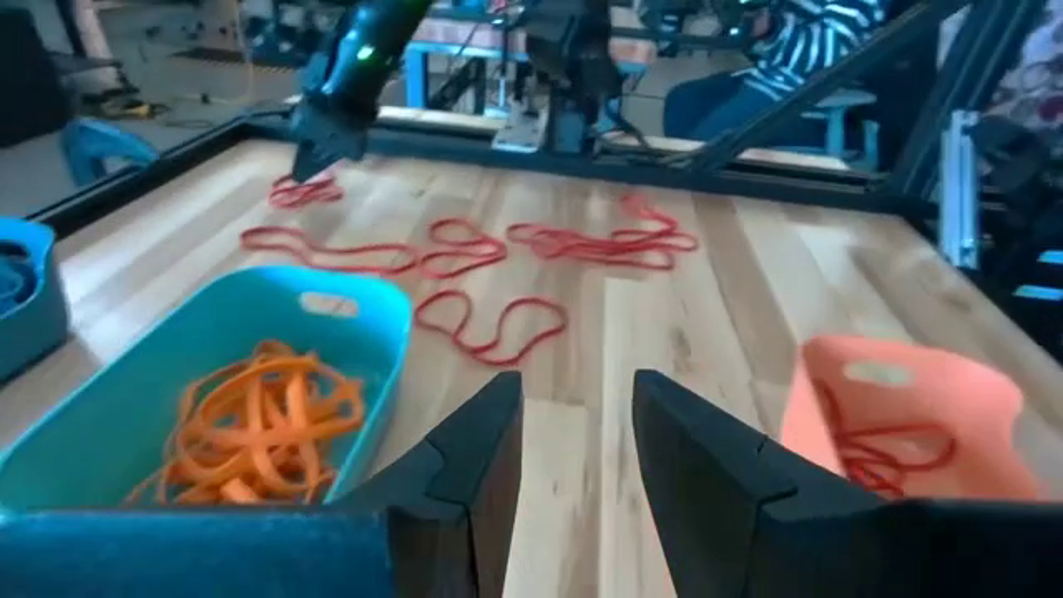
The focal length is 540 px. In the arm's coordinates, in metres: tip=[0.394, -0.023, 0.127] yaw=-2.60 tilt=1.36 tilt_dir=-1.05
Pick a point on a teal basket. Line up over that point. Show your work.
Teal basket: at (87, 454)
Going straight down, the gripper lands: below the image
Error right in the image ~ -0.175 m
Error up in the image ~ 0.060 m
Image right, in the arm's axes = (cos(yaw), sin(yaw)) = (cos(-2.60), sin(-2.60)) = (-0.857, -0.516)
Image up, in the arm's axes = (-sin(yaw), cos(yaw)) = (0.516, -0.857)
Move = error right * image right + error up * image up = -0.175 * (-0.857, -0.516) + 0.060 * (0.516, -0.857) = (0.181, 0.039) m
New position = tip + move = (0.394, -0.023) + (0.181, 0.039) = (0.575, 0.016) m
Distance to move = sqrt(0.181**2 + 0.039**2) = 0.185 m
Already lined up (within 0.02 m)? 0.185 >= 0.02, so no
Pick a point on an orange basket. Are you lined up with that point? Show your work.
Orange basket: at (902, 412)
Going straight down, the gripper lands: below the image
Error right in the image ~ 0.191 m
Error up in the image ~ 0.125 m
Image right, in the arm's axes = (cos(yaw), sin(yaw)) = (cos(-2.60), sin(-2.60)) = (-0.857, -0.516)
Image up, in the arm's axes = (-sin(yaw), cos(yaw)) = (0.516, -0.857)
Move = error right * image right + error up * image up = 0.191 * (-0.857, -0.516) + 0.125 * (0.516, -0.857) = (-0.099, -0.206) m
New position = tip + move = (0.394, -0.023) + (-0.099, -0.206) = (0.295, -0.229) m
Distance to move = sqrt((-0.099)**2 + (-0.206)**2) = 0.229 m
Lined up (within 0.02 m)? 0.229 >= 0.02, so no
